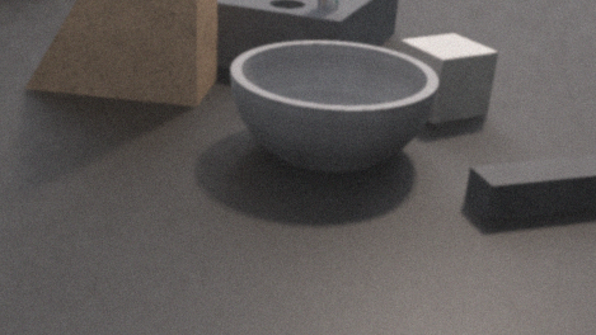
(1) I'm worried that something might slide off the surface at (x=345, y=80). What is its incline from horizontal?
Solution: About 68 deg.
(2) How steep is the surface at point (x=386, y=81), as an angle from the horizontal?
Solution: About 74 deg.
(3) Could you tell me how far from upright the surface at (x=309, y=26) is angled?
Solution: About 0 deg.
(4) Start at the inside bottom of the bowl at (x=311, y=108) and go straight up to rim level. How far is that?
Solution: About 0.037 m.
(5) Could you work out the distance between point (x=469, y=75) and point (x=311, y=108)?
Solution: About 0.125 m.
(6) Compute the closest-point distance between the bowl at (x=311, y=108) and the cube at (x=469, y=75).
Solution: About 0.019 m.
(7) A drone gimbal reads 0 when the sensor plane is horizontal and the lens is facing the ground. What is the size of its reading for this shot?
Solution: About 64 deg.
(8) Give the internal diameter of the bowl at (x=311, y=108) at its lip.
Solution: About 0.087 m.
